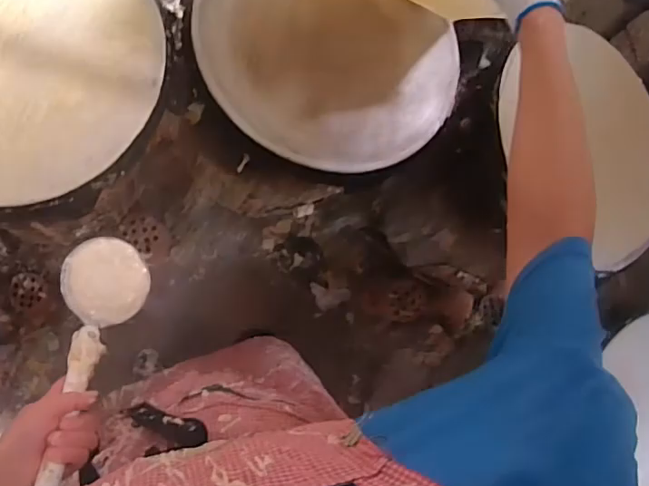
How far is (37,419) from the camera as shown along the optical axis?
419 mm

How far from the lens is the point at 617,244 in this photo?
2.648ft

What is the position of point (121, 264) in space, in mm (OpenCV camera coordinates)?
(-216, 26, 572)

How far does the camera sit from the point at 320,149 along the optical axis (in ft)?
2.224

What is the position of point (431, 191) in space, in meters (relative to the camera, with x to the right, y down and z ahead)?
(0.195, -0.087, 0.997)

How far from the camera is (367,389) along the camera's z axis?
150.2 cm

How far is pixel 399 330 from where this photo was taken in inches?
57.32

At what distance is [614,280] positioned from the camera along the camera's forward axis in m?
1.418

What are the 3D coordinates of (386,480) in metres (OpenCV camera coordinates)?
(0.044, 0.139, 0.307)

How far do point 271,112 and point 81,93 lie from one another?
232 mm

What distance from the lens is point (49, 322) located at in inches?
50.40

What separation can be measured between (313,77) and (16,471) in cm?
54.9

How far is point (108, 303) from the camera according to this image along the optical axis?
1.847 feet

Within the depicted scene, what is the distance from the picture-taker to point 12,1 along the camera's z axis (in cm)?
58.6
